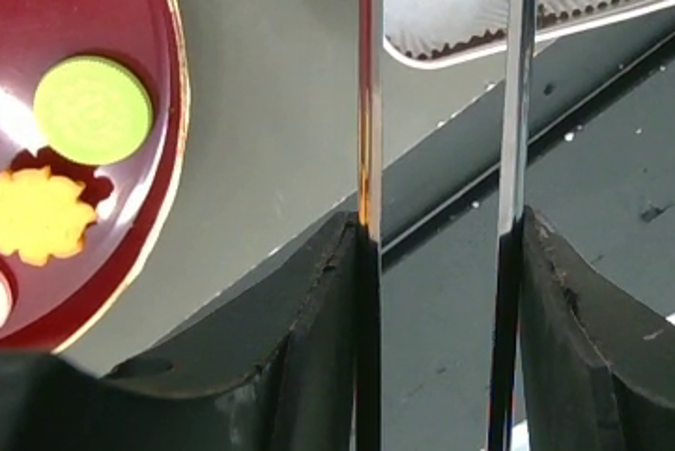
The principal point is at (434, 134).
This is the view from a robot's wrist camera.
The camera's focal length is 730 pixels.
**xyz of the green round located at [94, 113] relative to the camera, in cm, axes x right, y down, z forward.**
[-13.4, -0.8, 28.7]

**Write the position of the orange flower cookie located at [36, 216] relative to the camera as x, y, z, in cm, using the axes x right, y down, z forward.**
[-16.0, 3.3, 29.1]

